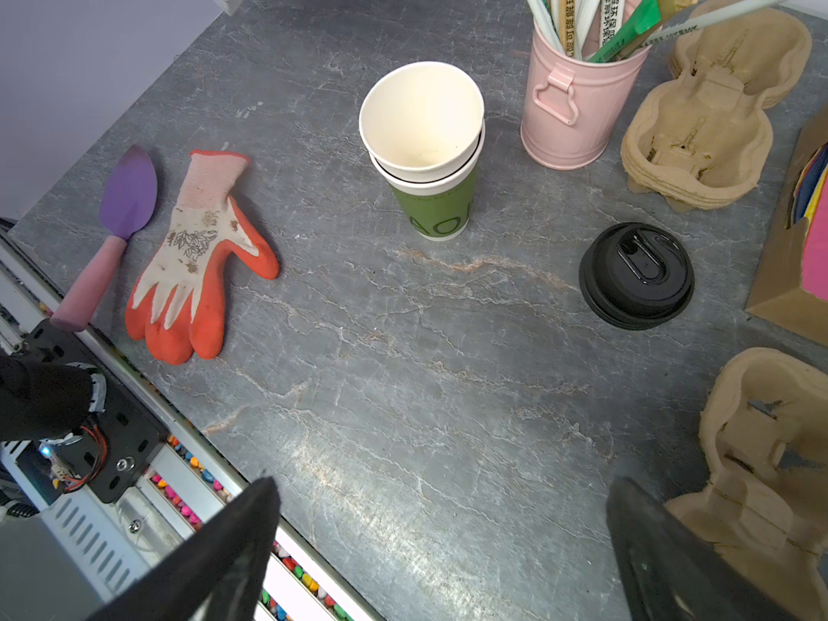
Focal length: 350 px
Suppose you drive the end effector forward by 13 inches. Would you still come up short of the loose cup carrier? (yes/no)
no
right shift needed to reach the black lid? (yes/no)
yes
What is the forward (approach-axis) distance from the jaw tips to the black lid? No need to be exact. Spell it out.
eight inches
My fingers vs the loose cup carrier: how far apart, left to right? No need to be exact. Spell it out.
right by eleven inches
